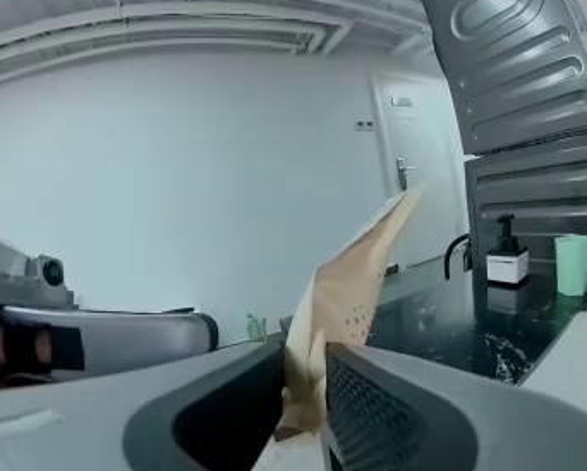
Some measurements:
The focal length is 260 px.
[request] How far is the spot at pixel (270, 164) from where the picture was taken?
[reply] 198.0 cm
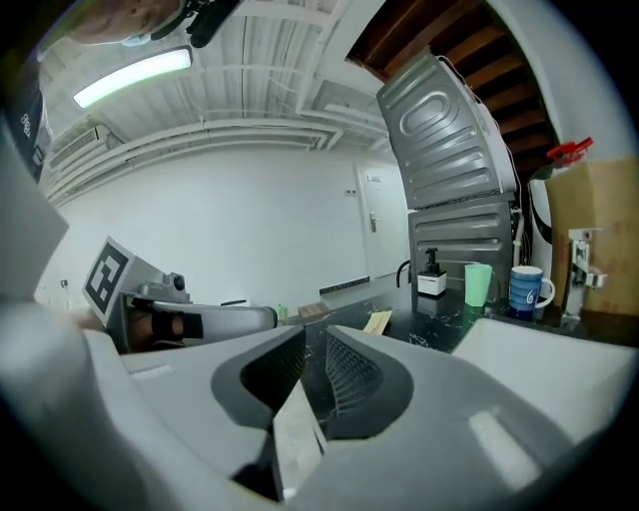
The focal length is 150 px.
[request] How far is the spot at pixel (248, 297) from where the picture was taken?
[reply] 174.1 cm
